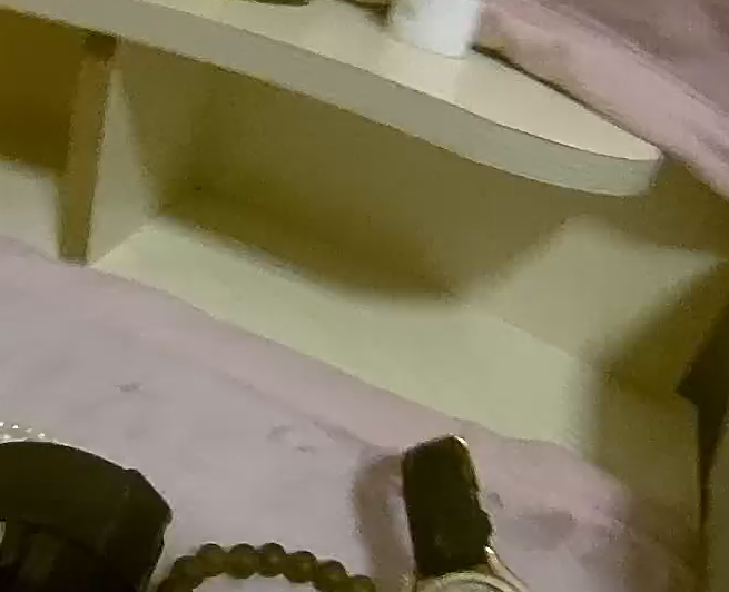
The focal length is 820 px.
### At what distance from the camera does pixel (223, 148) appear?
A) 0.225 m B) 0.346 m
B

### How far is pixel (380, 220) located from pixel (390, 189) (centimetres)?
1.4 cm

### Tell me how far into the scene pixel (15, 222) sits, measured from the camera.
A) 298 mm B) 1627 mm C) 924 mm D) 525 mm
A

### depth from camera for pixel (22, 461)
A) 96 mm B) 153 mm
B

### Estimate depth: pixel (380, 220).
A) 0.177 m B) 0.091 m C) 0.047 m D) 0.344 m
D

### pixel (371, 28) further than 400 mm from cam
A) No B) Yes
A

